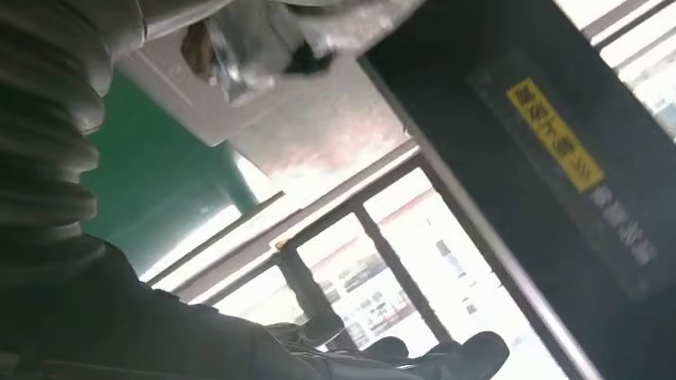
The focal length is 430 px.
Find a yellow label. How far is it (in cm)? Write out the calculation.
Location: (553, 132)
Opposite edges: (517, 84), (594, 186)
Apparent size = sqrt((594 - 517)**2 + (186 - 84)**2) = 128 px
Real size ~ 7.3 cm
Distance = focal length * real size / apparent size = 430 * 7.3 / 128 = 24.5 cm
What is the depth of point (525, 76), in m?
0.248
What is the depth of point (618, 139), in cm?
23.9
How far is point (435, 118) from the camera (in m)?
0.259
